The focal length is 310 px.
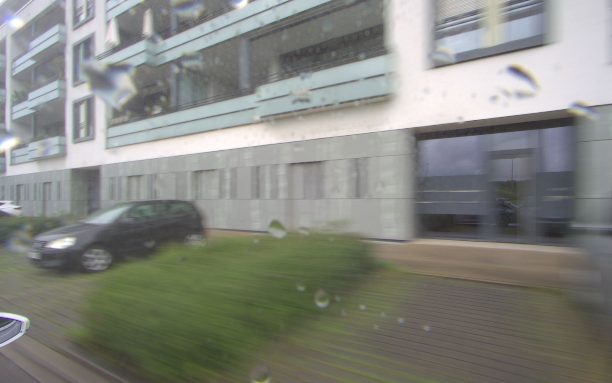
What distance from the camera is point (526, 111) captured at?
7.70 m

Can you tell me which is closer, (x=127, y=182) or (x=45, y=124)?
(x=127, y=182)

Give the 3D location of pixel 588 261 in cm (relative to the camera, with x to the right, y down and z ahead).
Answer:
(346, 76, 384)

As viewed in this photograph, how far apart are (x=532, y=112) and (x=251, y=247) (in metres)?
7.46

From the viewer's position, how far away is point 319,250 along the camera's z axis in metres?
4.60

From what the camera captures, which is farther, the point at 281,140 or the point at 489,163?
the point at 281,140

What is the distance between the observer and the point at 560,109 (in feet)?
24.2

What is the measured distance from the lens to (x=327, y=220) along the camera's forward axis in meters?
10.6

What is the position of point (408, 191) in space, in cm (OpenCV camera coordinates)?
(298, -17, 918)

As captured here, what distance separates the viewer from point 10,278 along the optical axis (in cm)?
641

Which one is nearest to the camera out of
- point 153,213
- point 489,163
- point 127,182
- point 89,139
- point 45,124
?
point 153,213

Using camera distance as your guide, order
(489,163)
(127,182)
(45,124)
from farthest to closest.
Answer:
(45,124) → (127,182) → (489,163)

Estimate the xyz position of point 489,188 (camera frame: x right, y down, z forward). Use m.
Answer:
(5.27, -0.24, 9.04)

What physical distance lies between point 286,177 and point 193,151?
536cm

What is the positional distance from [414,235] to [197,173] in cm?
975

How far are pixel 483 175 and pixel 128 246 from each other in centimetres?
959

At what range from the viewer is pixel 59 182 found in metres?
21.6

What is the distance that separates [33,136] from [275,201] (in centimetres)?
2830

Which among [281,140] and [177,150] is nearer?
[281,140]

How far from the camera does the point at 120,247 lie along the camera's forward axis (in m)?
6.98

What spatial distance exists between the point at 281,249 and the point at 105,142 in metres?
18.0

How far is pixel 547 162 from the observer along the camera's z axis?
836cm

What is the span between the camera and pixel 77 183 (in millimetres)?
20914
